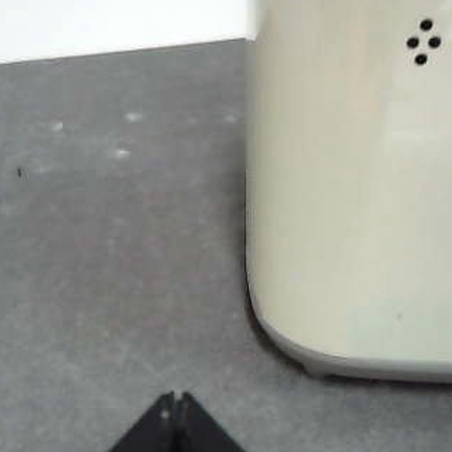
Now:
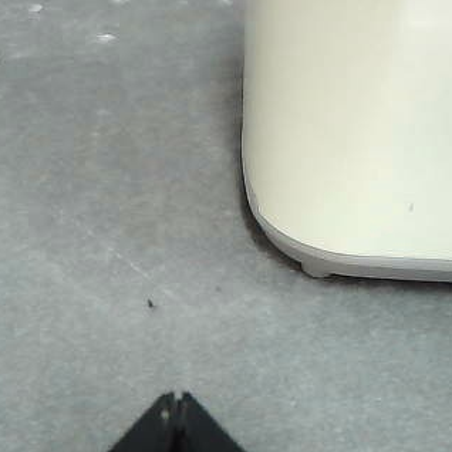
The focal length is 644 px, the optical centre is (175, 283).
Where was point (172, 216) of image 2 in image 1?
[183, 319]
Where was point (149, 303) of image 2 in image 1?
hidden
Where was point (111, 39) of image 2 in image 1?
[126, 154]
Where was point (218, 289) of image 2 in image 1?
[226, 388]
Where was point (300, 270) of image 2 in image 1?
[302, 371]
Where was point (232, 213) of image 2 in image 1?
[238, 316]
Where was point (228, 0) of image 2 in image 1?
[232, 118]
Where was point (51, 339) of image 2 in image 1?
[70, 437]
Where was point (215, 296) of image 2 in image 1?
[223, 395]
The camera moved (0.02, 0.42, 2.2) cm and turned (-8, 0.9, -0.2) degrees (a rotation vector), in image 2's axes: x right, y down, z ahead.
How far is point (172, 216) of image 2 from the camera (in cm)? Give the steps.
In image 1: (183, 319)
Lens distortion: small
Corrected for the turn = (183, 319) rotated by (8, -0.9, 0.2) degrees = (173, 229)
Parallax in y = 229 − 216 = 13 px
Pixels from centre = 229 − 283 = -54 px
Depth = (focal length × move down − pixels from centre × move ahead) ÷ parallax = (644 × 0.42 − (-54) × 2.2) ÷ 13 = (270.48 − (-118.8)) ÷ 13 = 389.28 ÷ 13 = 29.9 cm
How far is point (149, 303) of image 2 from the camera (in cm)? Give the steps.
In image 1: hidden, so can't triangulate
Depth ≈ 25.7 cm
